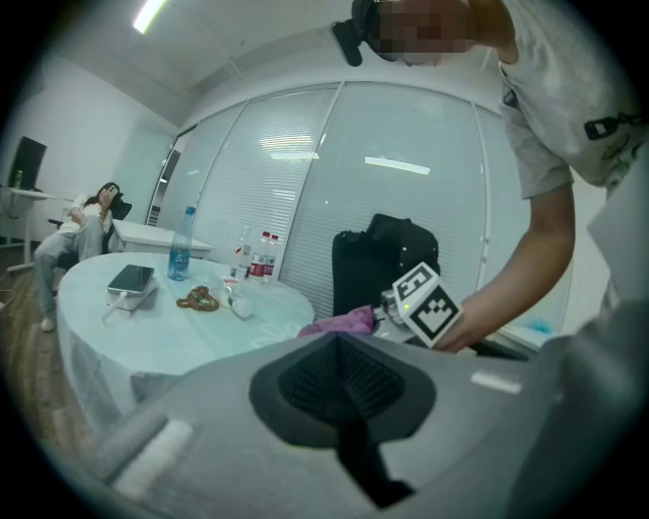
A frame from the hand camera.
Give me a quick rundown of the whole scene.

It's an indoor room with frosted glass partitions and a round table covered by a pale cloth, with bottles and a few small items on it. Someone in a grey T-shirt leans in from the right, next to a device with black-and-white marker patterns. Another person is seated at the far left, and a dark gripper shows at the bottom.

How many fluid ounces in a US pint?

16 US fluid ounces

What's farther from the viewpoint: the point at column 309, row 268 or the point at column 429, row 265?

point at column 309, row 268

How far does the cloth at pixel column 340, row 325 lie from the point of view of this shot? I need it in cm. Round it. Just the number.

22

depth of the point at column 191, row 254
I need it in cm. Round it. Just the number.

78

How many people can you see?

There are two people in view.

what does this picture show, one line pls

A wide-angle view of a room with a cloth-covered round table, a person leaning in beside a marker-covered device, and someone sitting in the background.

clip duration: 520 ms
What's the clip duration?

520 ms

